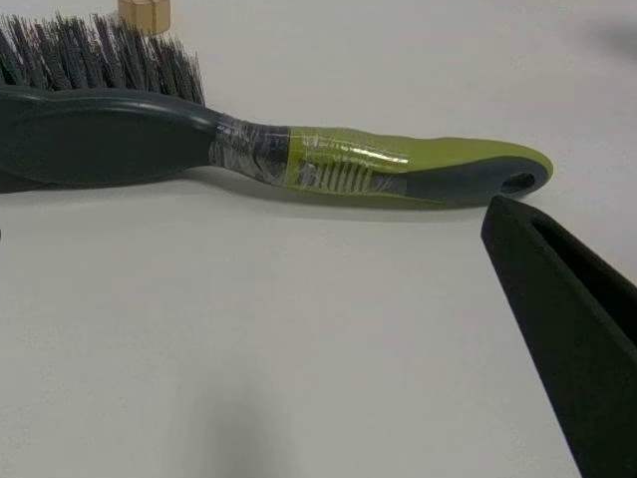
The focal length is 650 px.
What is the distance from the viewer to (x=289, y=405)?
207mm

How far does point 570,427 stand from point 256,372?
0.128 metres

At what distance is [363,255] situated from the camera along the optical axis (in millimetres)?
265

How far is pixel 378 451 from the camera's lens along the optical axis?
20.0 centimetres

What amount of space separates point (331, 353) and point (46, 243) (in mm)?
122

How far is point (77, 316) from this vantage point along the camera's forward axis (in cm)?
22.1

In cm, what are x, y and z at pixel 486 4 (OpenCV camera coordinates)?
(11.1, -16.0, 46.6)

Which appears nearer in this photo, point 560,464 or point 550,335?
point 550,335

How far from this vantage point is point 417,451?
0.202 m

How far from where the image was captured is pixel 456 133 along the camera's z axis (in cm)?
34.1

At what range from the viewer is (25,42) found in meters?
0.270

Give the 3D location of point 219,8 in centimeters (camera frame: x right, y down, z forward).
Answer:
(-6.6, -15.3, 42.4)

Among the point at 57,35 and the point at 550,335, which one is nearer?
the point at 550,335

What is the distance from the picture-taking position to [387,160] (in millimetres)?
276

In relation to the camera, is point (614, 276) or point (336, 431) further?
point (336, 431)

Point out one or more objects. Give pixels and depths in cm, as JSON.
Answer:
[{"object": "brush", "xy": [191, 127], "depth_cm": 26.5}]

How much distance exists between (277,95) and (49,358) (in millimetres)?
198

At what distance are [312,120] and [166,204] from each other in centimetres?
9.9
